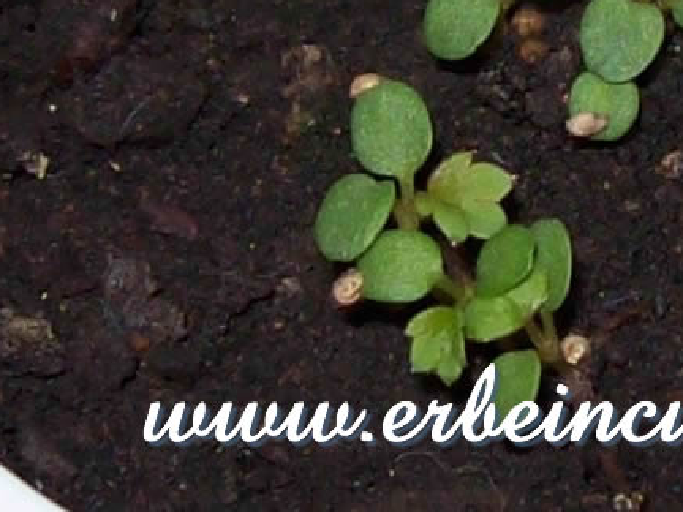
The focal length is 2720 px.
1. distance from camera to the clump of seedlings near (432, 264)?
13.1 cm
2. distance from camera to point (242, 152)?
14.3 cm
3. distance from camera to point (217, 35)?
14.6 cm
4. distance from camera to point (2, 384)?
13.7 cm
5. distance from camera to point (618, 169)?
14.1 cm
